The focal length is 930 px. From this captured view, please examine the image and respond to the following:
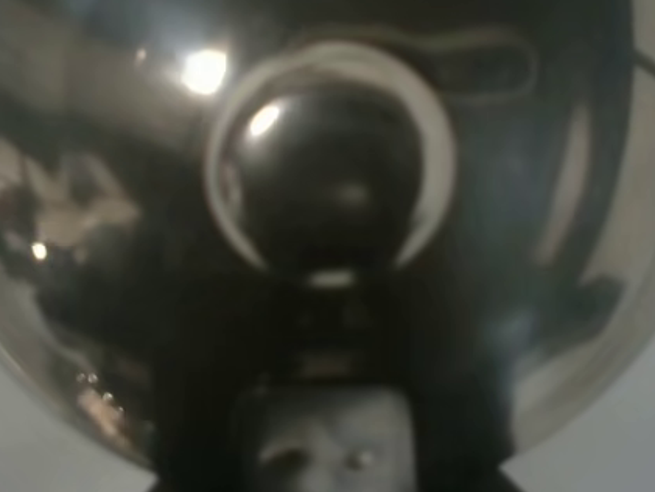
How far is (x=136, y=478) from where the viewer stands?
0.910 feet

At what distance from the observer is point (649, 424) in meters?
0.314

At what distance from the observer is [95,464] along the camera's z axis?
26.3 cm

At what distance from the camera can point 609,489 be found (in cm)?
32.6

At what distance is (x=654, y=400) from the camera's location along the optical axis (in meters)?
0.312

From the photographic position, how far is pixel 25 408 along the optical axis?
236mm

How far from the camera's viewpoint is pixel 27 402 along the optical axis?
235 mm
